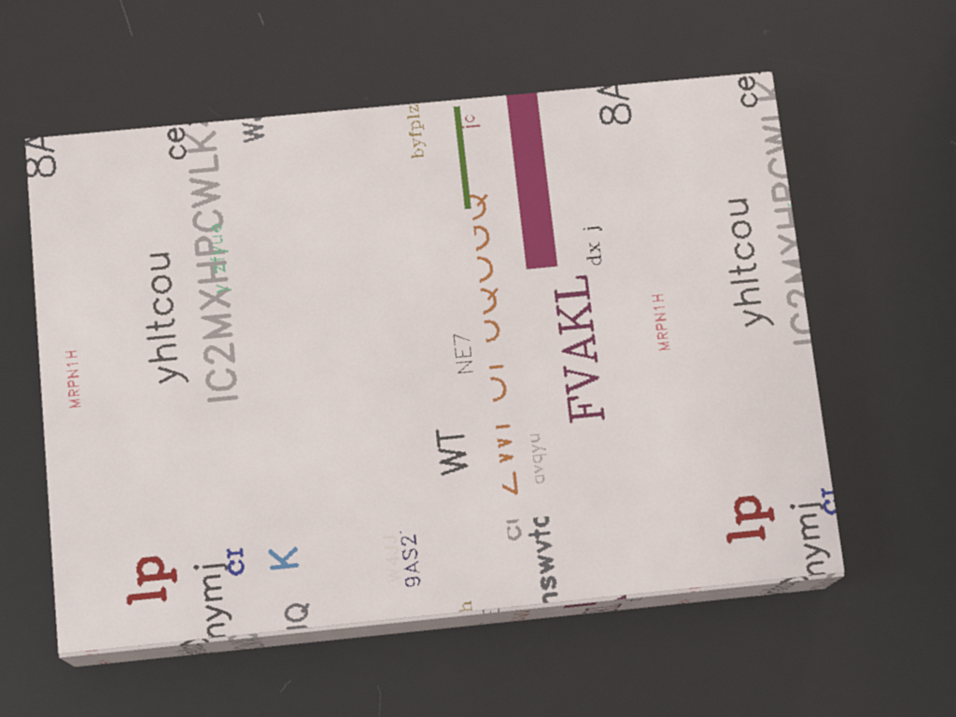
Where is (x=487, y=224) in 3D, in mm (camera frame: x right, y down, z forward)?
(3, -37, 605)

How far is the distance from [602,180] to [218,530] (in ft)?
0.47

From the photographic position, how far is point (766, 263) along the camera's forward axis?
0.61 m

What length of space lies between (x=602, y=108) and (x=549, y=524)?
0.12 meters

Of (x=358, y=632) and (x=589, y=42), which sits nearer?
(x=358, y=632)

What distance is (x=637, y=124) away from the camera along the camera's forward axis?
613 mm

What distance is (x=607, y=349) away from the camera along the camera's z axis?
1.963ft

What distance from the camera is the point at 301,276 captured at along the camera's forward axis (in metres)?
0.60

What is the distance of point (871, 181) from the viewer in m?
0.64

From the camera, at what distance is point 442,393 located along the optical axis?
0.59 m

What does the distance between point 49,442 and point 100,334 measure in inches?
1.28

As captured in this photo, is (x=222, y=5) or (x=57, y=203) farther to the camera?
(x=222, y=5)

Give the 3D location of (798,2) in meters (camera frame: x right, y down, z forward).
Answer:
(0.097, -0.107, 0.655)

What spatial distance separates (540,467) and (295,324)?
0.08 meters

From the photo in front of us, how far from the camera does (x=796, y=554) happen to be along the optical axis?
58.7 cm

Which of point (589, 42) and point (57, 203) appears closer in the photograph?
point (57, 203)

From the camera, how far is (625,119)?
2.013 feet
